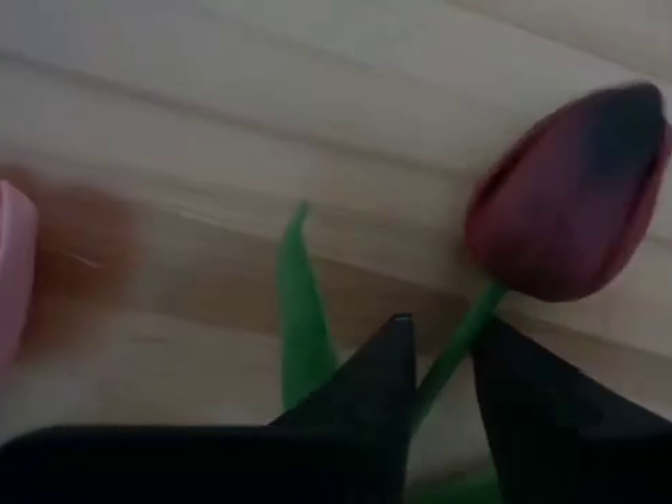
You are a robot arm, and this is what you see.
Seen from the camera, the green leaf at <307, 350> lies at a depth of eleven centimetres.
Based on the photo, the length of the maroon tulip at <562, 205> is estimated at four centimetres.
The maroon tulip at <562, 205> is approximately three centimetres in width.
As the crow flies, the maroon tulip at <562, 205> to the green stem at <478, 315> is four centimetres.
